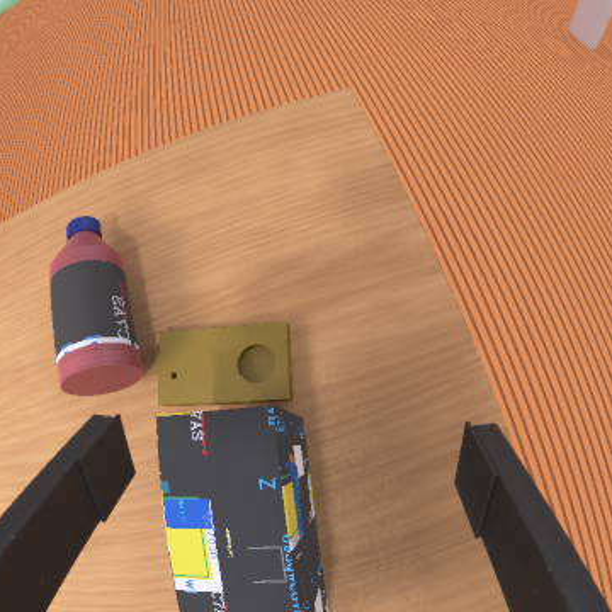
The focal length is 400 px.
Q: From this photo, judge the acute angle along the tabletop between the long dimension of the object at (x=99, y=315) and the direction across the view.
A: 70°
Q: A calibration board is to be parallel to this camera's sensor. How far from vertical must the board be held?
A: 69°
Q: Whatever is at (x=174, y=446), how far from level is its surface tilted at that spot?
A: 0°
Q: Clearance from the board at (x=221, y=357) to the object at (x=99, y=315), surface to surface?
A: 1.0 cm
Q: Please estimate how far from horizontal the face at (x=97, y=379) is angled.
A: 90°
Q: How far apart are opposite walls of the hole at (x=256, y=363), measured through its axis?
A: 2.6 cm
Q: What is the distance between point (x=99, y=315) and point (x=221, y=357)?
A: 8.6 cm
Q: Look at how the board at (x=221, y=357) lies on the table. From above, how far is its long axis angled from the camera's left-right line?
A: 3°
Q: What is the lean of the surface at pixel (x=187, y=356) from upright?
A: 90°
